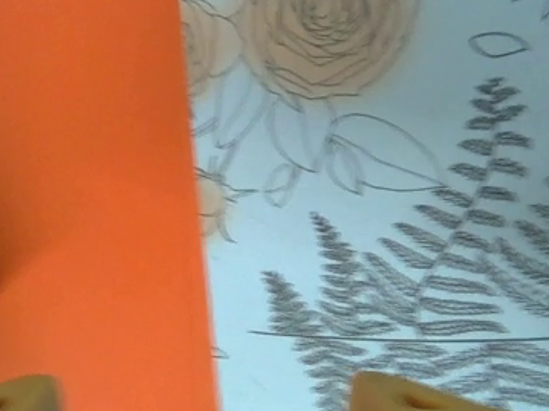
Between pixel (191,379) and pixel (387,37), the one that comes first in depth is pixel (387,37).
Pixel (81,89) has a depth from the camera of 16 cm.
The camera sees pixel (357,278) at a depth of 13 cm.
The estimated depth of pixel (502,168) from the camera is 12 cm.
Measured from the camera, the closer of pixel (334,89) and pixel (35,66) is pixel (334,89).
